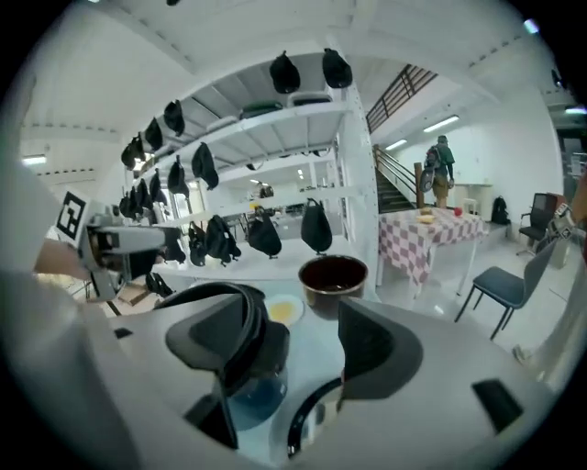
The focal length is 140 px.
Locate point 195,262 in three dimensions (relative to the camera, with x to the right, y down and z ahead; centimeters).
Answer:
(-62.0, 20.5, 77.2)

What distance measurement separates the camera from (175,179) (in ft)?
2.11

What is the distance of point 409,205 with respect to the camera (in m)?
2.93

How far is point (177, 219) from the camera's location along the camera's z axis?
2.506 feet

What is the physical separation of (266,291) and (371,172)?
2.391 ft

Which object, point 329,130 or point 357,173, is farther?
point 357,173

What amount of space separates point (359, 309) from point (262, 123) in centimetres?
79.1

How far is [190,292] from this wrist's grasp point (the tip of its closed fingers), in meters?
0.27

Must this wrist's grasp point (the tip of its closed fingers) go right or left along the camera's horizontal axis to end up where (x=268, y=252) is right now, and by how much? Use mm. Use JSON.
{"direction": "left", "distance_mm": 120}

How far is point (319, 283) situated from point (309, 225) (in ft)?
0.83

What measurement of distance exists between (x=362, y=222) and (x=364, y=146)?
0.65m

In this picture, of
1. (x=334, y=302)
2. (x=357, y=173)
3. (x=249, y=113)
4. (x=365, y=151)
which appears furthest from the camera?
(x=357, y=173)

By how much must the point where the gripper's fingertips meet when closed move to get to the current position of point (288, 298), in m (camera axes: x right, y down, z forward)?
(-0.008, 0.201, 0.382)

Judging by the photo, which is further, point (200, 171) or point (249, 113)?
point (249, 113)

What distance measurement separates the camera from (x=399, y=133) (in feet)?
9.17

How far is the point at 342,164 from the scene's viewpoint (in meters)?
1.07

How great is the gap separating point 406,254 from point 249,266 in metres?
1.07

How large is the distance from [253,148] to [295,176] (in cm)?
493.9

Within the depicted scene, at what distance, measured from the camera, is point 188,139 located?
3.614 feet

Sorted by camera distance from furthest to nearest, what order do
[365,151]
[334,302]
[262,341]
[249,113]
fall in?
[249,113], [365,151], [334,302], [262,341]

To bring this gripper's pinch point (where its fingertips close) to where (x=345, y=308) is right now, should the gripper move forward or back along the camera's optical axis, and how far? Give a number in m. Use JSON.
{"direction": "back", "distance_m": 0.031}

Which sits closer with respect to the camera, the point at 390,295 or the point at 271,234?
the point at 271,234

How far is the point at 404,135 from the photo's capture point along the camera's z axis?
2844 mm

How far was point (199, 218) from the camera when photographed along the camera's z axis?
2.421ft

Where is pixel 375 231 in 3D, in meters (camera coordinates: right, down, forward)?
(0.423, 0.004, 0.642)

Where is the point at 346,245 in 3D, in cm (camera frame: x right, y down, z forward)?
(40.3, 10.8, 99.2)

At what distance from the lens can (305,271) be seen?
1.543 ft
